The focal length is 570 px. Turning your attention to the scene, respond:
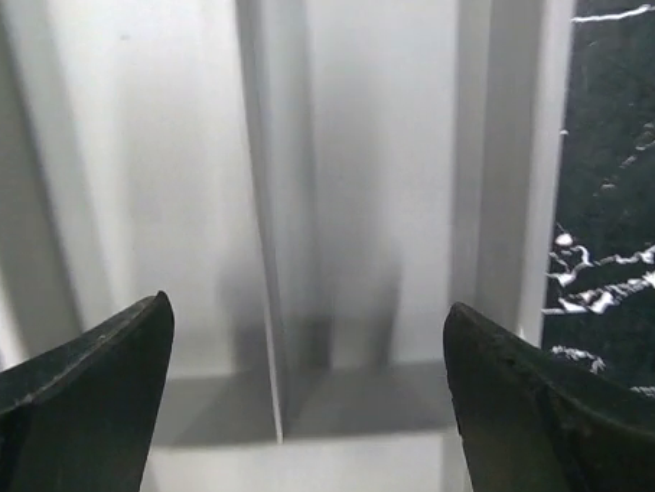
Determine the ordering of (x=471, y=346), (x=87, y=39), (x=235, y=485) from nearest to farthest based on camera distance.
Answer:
1. (x=471, y=346)
2. (x=87, y=39)
3. (x=235, y=485)

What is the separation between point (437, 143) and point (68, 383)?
118 mm

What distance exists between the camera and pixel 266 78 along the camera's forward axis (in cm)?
15.5

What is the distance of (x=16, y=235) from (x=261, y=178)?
7.2cm

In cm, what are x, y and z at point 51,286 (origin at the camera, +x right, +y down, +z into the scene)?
(-8.5, 1.2, 17.1)

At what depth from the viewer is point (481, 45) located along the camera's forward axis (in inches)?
6.09

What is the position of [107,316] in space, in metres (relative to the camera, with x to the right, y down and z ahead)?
(-0.071, 0.023, 0.182)

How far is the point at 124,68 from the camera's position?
0.15 metres

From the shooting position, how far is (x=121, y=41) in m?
0.15

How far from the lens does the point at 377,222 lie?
0.17m

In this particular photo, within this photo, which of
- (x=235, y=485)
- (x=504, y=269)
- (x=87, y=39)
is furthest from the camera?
(x=235, y=485)

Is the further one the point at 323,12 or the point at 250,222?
the point at 250,222

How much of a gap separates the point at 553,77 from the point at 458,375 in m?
0.08

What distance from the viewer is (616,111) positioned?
164 mm

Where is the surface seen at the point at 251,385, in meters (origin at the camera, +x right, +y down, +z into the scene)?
(-0.026, 0.048, 0.196)

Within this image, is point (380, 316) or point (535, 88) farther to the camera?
point (380, 316)

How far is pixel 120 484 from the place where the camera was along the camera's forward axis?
0.11 m

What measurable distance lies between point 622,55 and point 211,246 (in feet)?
0.43

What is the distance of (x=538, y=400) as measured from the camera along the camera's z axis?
88mm

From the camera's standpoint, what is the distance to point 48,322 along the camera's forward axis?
169 mm

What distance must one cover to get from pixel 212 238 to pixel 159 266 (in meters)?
0.02

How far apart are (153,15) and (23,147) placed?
5.4cm

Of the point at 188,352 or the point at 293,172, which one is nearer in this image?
the point at 293,172
